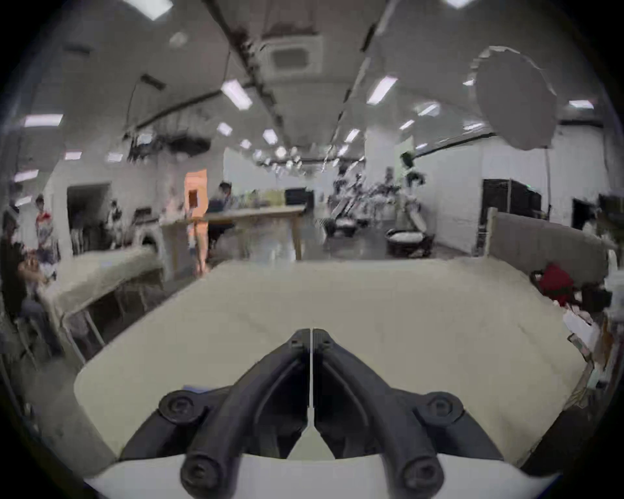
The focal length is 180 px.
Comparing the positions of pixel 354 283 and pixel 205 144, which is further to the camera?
pixel 205 144

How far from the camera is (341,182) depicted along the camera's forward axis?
357.4cm

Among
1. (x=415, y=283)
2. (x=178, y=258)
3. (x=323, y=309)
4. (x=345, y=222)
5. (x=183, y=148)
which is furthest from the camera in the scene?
(x=183, y=148)

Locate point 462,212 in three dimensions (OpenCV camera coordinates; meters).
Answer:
(2.422, -0.613, 2.297)

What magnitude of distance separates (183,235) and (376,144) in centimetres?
579.7

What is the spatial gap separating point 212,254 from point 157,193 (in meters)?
5.57

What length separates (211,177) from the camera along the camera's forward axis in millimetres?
5953

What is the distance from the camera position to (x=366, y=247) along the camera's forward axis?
3228 mm

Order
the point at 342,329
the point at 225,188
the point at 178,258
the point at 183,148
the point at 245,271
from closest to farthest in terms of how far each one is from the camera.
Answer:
the point at 342,329 → the point at 245,271 → the point at 178,258 → the point at 225,188 → the point at 183,148

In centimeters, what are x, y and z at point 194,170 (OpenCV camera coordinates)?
(-464.1, -314.0, 589.8)

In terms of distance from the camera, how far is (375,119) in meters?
4.83

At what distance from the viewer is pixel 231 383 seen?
1.077 feet

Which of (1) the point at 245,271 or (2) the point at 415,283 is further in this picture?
(1) the point at 245,271

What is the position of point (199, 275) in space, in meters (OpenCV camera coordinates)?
(-1.515, 0.341, 2.173)

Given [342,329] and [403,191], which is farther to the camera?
[403,191]

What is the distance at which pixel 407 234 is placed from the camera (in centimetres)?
243.8

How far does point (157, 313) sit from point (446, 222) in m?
3.78

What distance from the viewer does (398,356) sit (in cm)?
38.6

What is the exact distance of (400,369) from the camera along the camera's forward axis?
1.134ft

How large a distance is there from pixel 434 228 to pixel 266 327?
3566 millimetres

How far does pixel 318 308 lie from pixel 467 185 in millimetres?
3054

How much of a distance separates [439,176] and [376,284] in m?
3.14

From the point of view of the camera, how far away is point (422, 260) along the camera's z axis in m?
1.07
